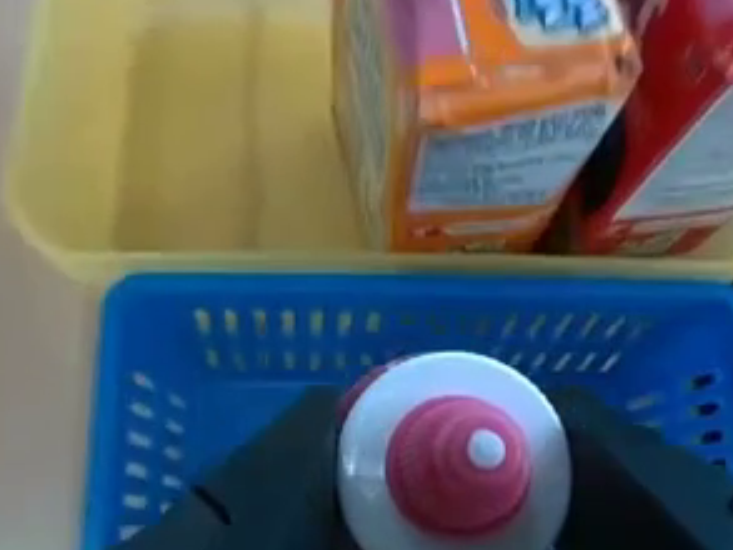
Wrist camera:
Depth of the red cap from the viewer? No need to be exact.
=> around 9 cm
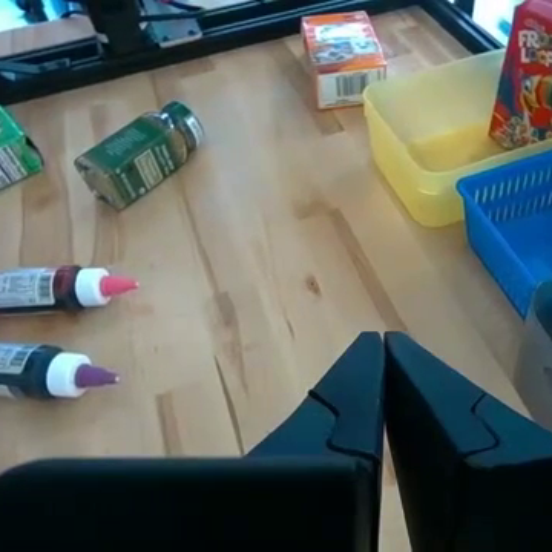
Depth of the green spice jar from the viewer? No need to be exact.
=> around 43 cm
